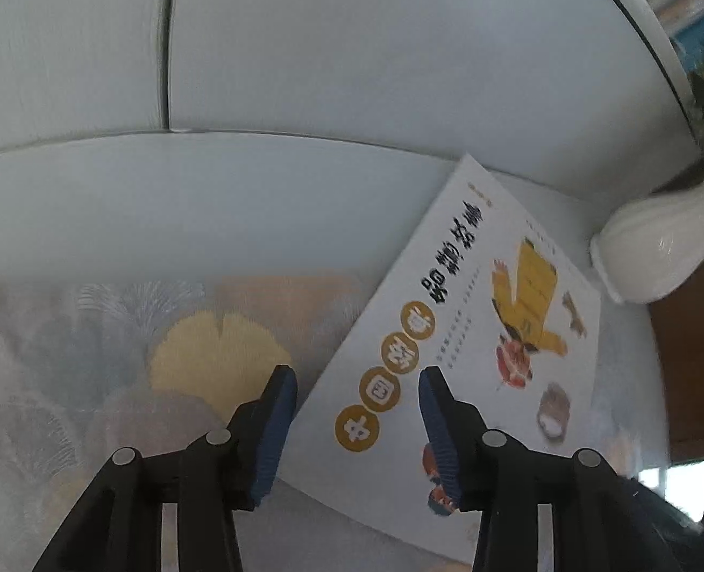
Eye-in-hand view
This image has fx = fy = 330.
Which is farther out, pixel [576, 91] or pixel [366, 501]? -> Pixel [576, 91].
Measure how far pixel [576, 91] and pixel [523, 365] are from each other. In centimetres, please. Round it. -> Approx. 17 centimetres.
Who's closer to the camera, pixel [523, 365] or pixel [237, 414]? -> Pixel [237, 414].
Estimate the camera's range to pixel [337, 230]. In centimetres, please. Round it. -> Approx. 15 centimetres.
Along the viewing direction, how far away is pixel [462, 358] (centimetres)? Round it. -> Approx. 15 centimetres.
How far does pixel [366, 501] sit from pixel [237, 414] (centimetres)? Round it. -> Approx. 7 centimetres.
